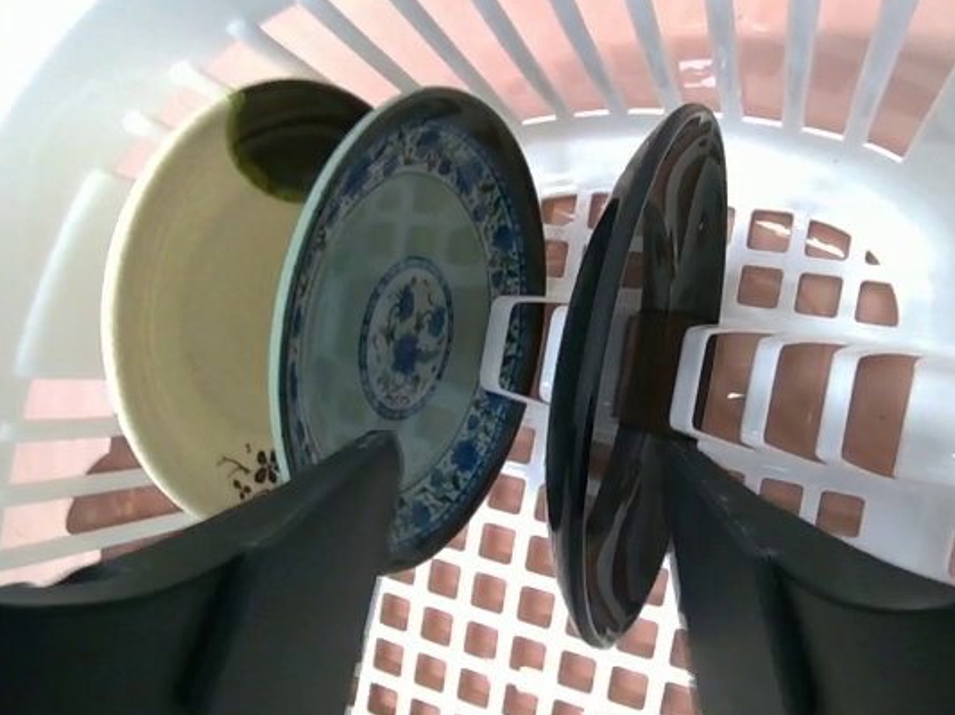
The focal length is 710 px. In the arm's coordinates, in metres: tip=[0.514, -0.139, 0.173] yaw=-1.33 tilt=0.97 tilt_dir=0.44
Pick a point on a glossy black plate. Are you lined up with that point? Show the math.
Glossy black plate: at (601, 508)
Where the gripper would land if lowered straight down: (639, 432)
Gap right in the picture ~ 0.012 m (measured in the arm's xy plane; from this camera angle, the point appears left of the landing spot)
Gap up in the picture ~ -0.014 m
Picture right, in the arm's axes = (cos(yaw), sin(yaw)) = (cos(-1.33), sin(-1.33)) = (0.238, -0.971)
Picture up, in the arm's axes = (-sin(yaw), cos(yaw)) = (0.971, 0.238)
Move = gap right * picture right + gap up * picture up = 0.012 * (0.238, -0.971) + (-0.014) * (0.971, 0.238) = (-0.011, -0.015) m
Target = tip + move = (0.514, -0.139) + (-0.011, -0.015) = (0.503, -0.154) m
Distance to move = sqrt((-0.011)**2 + (-0.015)**2) = 0.019 m
Lined up (within 0.02 m)? 0.019 < 0.02, so yes
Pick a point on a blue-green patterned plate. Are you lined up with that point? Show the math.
Blue-green patterned plate: at (421, 230)
Where the gripper would land if lowered straight down: (639, 432)
Gap right in the picture ~ -0.055 m
Gap up in the picture ~ 0.066 m
Picture right, in the arm's axes = (cos(yaw), sin(yaw)) = (cos(-1.33), sin(-1.33)) = (0.238, -0.971)
Picture up, in the arm's axes = (-sin(yaw), cos(yaw)) = (0.971, 0.238)
Move = gap right * picture right + gap up * picture up = -0.055 * (0.238, -0.971) + 0.066 * (0.971, 0.238) = (0.051, 0.069) m
Target = tip + move = (0.514, -0.139) + (0.051, 0.069) = (0.565, -0.070) m
Distance to move = sqrt(0.051**2 + 0.069**2) = 0.086 m
Lined up (within 0.02 m)? 0.086 >= 0.02, so no
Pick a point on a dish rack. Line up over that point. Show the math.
Dish rack: at (916, 92)
Where the gripper would land if lowered straight down: (639, 432)
Gap right in the picture ~ 0.091 m
Gap up in the picture ~ 0.096 m
Picture right, in the arm's axes = (cos(yaw), sin(yaw)) = (cos(-1.33), sin(-1.33)) = (0.238, -0.971)
Picture up, in the arm's axes = (-sin(yaw), cos(yaw)) = (0.971, 0.238)
Move = gap right * picture right + gap up * picture up = 0.091 * (0.238, -0.971) + 0.096 * (0.971, 0.238) = (0.115, -0.066) m
Target = tip + move = (0.514, -0.139) + (0.115, -0.066) = (0.629, -0.205) m
Distance to move = sqrt(0.115**2 + (-0.066)**2) = 0.133 m
Lined up before the move (within 0.02 m)? 0.133 >= 0.02, so no
